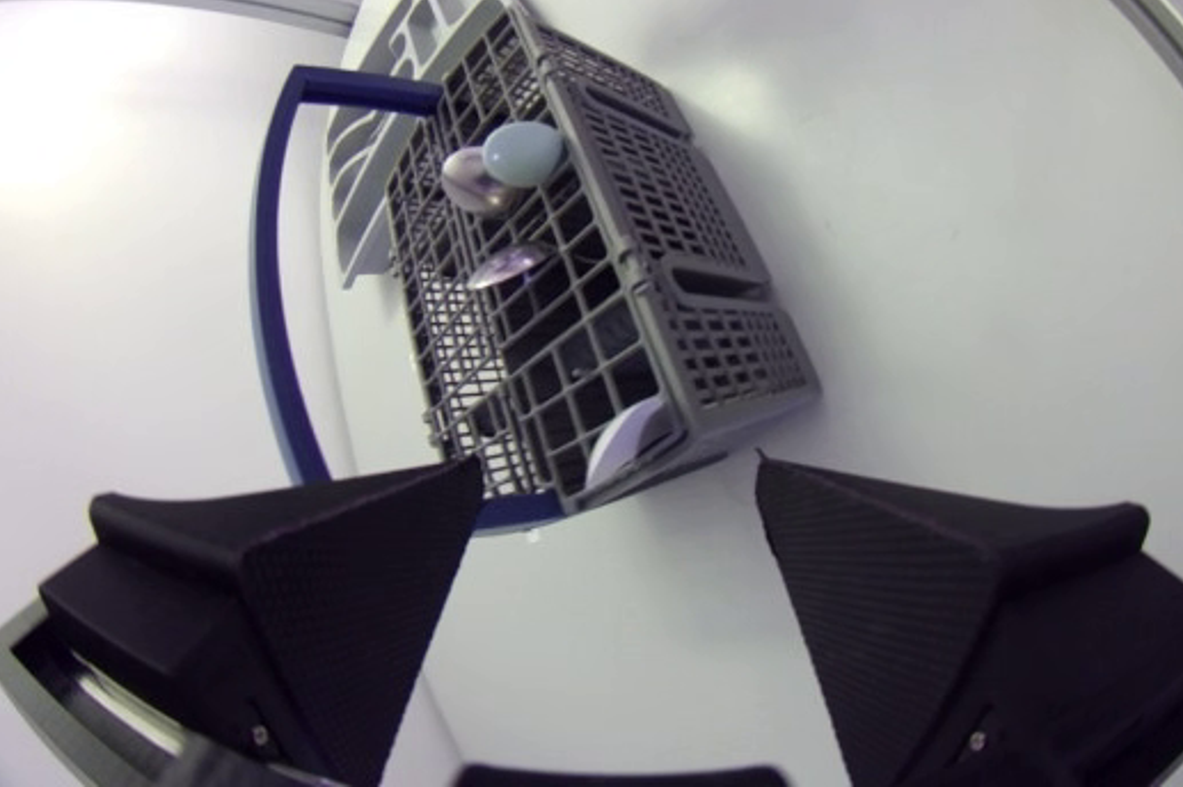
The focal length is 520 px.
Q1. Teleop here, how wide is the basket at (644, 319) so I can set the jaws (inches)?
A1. 6.9

